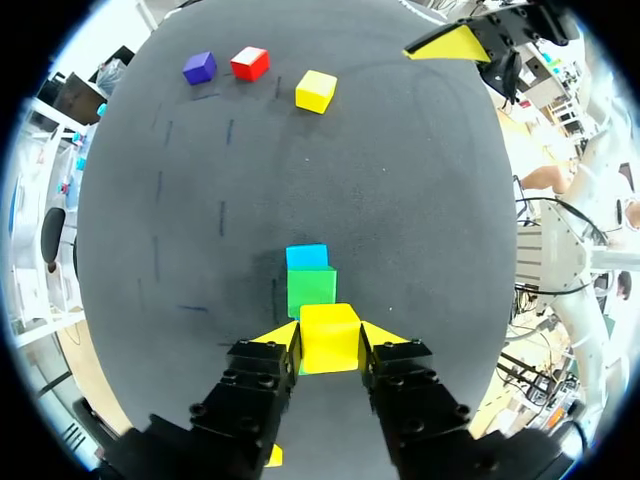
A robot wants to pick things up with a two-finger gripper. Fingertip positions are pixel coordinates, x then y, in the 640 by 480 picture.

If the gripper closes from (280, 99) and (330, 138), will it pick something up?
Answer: No

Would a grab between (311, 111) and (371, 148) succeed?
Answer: No

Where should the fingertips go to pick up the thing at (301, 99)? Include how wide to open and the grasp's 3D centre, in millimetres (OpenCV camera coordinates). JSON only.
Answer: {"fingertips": [[291, 90], [340, 105]], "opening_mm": 53, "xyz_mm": [-14, -149, 175]}

